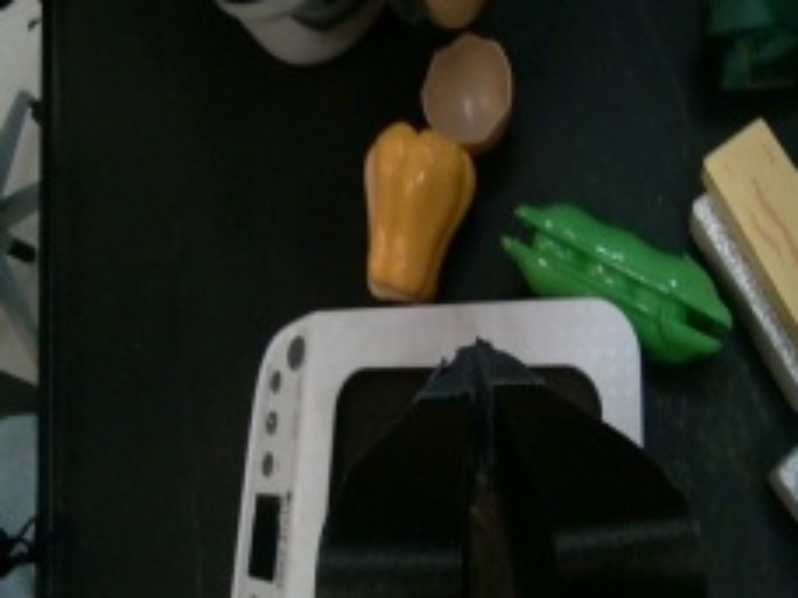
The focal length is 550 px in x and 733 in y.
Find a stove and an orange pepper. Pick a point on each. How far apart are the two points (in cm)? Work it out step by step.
Stove: at (302, 424), depth ≈ 26.2 cm
Orange pepper: at (418, 208), depth ≈ 24.9 cm
Gap in the image plane ≈ 9.4 cm
Depth gap = 26.2 − 24.9 = 1.3 cm
Distance = √(gap in the image plane² + depth gap²) = √(9.4² + 1.3²) = 9.5 cm
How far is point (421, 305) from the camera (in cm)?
26.0
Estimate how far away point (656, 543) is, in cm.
7.3
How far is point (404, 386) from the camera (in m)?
0.249
